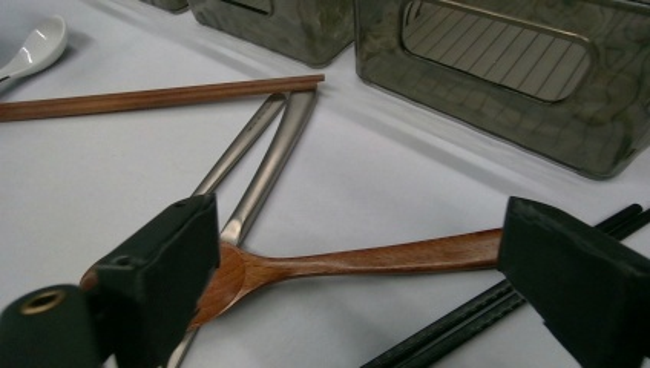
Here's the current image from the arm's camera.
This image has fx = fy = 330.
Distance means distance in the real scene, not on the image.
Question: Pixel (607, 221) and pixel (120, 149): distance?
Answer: Looks like 0.265 metres.

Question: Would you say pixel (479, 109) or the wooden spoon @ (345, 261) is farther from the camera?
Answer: Farther: pixel (479, 109)

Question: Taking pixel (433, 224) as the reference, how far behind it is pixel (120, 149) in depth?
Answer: Roughly 0.061 metres.

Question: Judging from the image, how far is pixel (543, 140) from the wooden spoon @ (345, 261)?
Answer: It's about 0.112 metres.

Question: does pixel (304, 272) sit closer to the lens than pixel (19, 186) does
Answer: yes

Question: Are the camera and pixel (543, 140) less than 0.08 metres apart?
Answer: no

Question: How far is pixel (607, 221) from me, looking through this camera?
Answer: Its depth is about 0.142 metres.

